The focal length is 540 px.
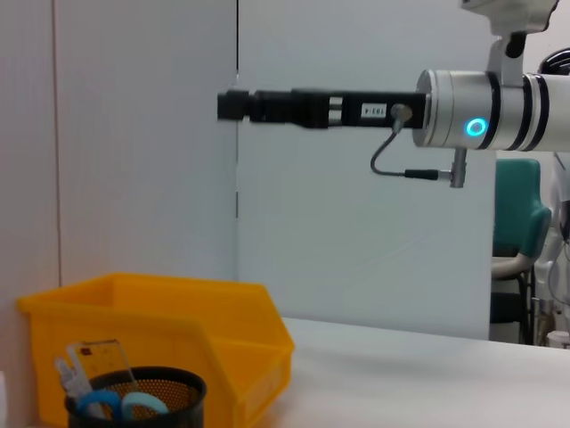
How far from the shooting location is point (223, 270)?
87.6 centimetres

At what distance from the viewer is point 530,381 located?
617 millimetres

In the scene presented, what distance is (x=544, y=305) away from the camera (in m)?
2.16

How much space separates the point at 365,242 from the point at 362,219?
1.42 inches

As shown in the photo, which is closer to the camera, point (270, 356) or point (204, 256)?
point (270, 356)

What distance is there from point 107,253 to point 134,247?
0.05 meters

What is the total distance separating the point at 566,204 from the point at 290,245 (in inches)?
56.55

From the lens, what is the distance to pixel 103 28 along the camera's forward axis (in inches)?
22.58

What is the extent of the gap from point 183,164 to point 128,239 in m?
0.15

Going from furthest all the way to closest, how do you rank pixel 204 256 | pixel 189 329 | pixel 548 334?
pixel 548 334, pixel 204 256, pixel 189 329

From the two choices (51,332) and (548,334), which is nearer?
(51,332)

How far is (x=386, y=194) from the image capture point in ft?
2.68

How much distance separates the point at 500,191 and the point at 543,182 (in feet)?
1.75

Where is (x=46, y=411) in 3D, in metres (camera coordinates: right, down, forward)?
(-0.210, 0.177, 0.497)

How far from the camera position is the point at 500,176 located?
68.59 inches

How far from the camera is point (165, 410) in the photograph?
314mm

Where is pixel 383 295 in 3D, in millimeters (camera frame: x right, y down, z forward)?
(160, 122, 831)

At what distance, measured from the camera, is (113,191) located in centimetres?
60.0

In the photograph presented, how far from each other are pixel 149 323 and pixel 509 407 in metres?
0.37

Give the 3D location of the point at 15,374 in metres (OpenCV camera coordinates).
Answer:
(-0.233, 0.141, 0.485)

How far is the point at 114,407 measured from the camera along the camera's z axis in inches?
11.70

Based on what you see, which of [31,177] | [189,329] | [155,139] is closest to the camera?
[189,329]
